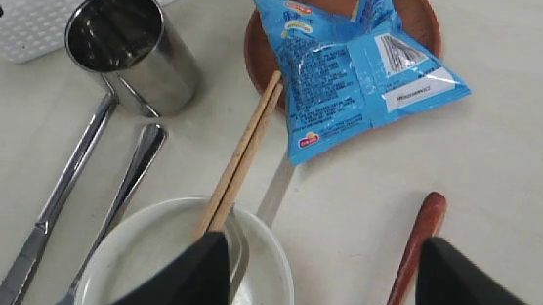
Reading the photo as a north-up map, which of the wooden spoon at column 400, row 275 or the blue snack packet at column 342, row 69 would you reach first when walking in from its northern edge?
the blue snack packet
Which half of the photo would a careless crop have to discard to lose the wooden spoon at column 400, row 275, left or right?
right
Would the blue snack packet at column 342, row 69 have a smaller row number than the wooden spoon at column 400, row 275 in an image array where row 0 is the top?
yes
